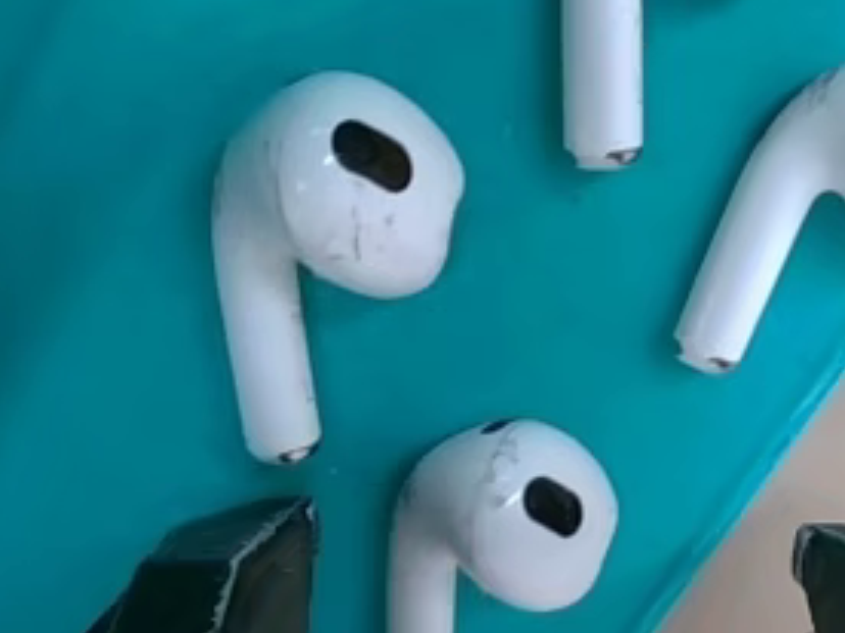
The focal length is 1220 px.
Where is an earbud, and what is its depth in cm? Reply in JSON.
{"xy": [344, 178], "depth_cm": 8.2}
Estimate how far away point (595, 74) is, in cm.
8.9
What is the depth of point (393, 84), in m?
0.090
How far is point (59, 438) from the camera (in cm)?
9.5
